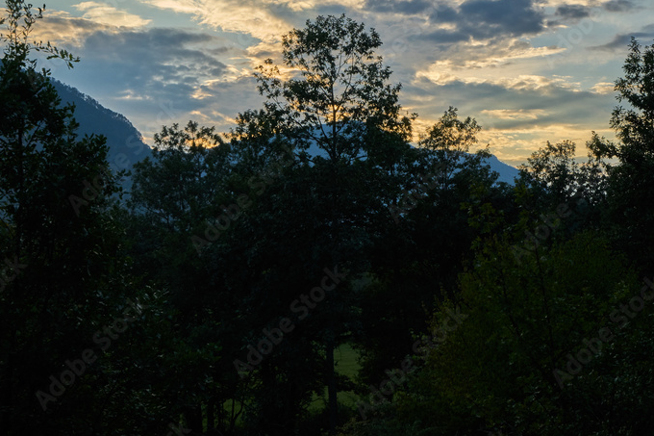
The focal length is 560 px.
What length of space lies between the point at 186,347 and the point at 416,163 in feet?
103

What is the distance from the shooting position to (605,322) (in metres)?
8.61

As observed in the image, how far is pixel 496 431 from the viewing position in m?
8.51

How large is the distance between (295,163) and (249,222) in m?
3.99

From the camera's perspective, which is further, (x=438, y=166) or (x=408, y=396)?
(x=438, y=166)

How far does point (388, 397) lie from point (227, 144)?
1882 cm

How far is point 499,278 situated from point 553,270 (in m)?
1.09

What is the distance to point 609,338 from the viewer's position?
7966mm

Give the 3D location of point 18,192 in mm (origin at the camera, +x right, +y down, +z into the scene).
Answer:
(-4040, -335, 7397)

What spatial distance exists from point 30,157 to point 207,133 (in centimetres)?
4833

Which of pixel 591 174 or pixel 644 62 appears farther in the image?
pixel 591 174

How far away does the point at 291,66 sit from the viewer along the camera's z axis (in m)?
29.8

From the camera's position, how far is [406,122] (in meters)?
31.6

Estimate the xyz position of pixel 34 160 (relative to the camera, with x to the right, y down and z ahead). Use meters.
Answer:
(-4.02, -0.80, 7.72)

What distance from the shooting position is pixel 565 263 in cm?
1281

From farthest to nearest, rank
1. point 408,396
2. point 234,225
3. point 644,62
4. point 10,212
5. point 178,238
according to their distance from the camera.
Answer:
point 178,238, point 234,225, point 644,62, point 408,396, point 10,212

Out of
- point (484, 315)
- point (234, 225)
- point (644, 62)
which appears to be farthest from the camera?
point (234, 225)

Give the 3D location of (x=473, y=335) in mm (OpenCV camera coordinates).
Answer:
(3176, 2526, 12165)

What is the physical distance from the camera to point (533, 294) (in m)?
8.23

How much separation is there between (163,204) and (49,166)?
4712 centimetres

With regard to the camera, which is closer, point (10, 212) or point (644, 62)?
point (10, 212)

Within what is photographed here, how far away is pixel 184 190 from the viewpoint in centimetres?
5294

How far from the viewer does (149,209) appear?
2106 inches
